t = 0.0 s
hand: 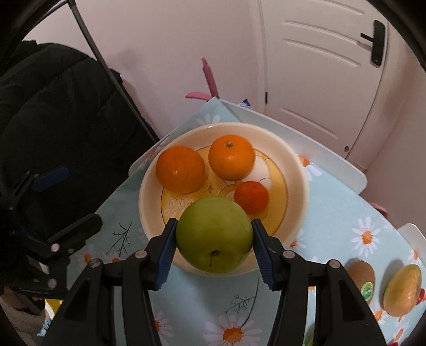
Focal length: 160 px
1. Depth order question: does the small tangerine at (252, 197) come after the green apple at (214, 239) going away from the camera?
Yes.
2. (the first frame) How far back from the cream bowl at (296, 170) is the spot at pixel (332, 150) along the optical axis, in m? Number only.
0.810
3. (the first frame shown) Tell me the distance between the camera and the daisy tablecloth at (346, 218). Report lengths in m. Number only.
0.154
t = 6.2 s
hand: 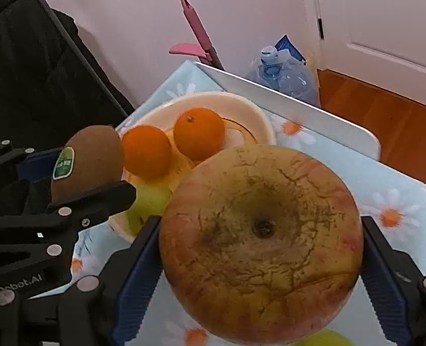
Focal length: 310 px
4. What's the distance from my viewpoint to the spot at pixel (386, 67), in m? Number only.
1.120
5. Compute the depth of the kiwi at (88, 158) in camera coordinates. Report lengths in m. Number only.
0.176
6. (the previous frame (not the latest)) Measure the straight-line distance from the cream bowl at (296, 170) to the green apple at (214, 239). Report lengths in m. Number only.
0.137
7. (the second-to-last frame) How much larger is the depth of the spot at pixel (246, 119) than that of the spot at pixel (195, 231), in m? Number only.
0.154
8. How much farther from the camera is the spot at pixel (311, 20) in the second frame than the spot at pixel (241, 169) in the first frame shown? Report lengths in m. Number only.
1.036
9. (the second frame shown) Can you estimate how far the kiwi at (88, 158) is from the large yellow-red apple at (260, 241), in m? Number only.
0.129
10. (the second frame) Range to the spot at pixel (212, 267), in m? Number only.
0.083
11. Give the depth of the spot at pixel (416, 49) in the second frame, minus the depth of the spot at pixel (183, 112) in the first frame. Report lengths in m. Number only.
0.159
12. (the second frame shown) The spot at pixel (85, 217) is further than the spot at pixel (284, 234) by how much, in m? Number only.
0.074
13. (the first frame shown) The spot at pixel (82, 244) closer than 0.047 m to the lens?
No.
